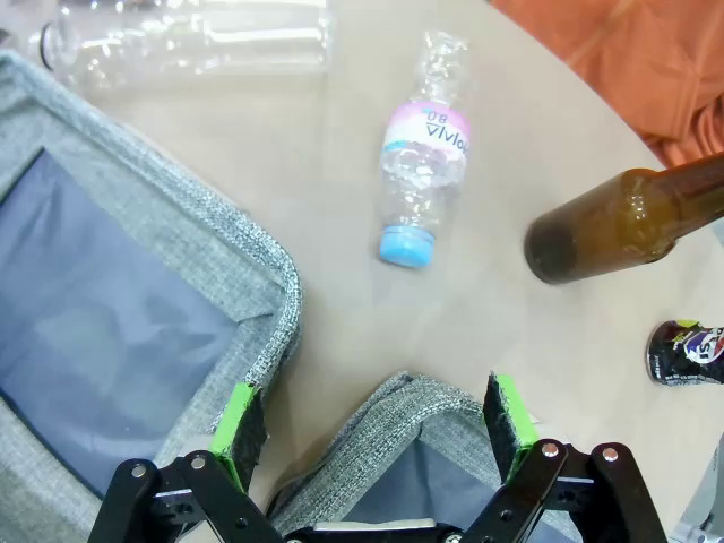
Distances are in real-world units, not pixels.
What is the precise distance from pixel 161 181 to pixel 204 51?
0.163 m

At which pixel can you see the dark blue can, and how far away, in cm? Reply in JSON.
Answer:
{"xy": [688, 351], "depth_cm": 25.5}

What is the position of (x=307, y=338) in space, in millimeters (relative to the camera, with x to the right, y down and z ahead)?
(-36, 37, 256)

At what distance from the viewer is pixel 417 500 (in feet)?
0.808

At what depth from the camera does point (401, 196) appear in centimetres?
24.6

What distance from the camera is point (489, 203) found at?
28.9 cm

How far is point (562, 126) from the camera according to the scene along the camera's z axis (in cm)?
31.2

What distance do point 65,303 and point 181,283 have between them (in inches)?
3.60

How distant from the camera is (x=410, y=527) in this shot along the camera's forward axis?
75 millimetres

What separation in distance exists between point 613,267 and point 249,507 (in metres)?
0.236

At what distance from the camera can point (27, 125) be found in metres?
0.218

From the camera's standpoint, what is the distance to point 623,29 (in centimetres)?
31.8

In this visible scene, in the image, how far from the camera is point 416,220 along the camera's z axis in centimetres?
24.2

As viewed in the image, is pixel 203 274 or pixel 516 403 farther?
pixel 203 274

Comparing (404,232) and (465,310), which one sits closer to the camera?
(404,232)

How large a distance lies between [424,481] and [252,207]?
21.5cm

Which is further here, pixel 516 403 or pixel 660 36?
pixel 660 36

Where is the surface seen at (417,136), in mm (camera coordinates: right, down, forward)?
(32, -86, 231)
